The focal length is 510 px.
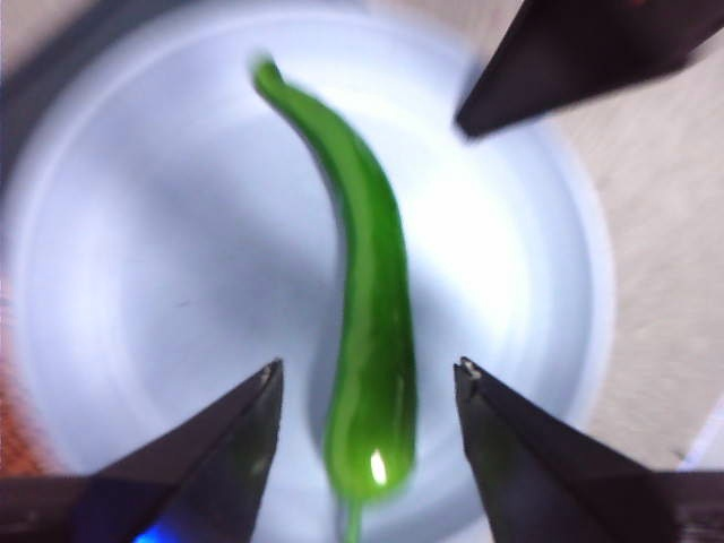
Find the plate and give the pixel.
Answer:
(148,272)

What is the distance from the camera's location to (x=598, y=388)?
283 millimetres

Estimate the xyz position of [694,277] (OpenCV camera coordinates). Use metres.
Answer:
(0.189, 0.003, 0.302)

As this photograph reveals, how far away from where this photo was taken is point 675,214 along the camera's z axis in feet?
1.02

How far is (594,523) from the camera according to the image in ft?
0.20

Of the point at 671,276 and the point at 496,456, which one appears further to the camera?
the point at 671,276

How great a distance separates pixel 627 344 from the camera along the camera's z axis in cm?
29.0

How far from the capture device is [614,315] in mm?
293

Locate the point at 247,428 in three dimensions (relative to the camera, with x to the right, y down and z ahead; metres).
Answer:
(-0.022, 0.028, 0.093)

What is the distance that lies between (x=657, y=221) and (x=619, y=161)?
1.69 inches

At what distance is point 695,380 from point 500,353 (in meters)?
0.12

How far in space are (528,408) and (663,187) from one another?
0.27 m

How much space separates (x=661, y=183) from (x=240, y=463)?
316 millimetres

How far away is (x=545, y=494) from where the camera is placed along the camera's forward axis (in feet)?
0.24

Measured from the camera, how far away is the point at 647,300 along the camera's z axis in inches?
11.71

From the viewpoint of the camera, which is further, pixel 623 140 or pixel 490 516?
pixel 623 140

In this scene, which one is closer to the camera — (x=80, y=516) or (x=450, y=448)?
(x=80, y=516)

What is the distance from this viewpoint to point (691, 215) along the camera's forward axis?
0.31 meters

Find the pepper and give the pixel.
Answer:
[369, 317]
